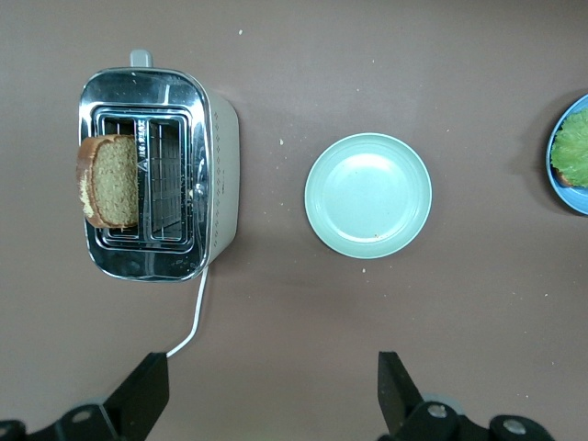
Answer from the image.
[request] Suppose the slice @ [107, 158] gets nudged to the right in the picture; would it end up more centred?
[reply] Yes.
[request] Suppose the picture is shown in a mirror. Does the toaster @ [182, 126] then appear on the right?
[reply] Yes.
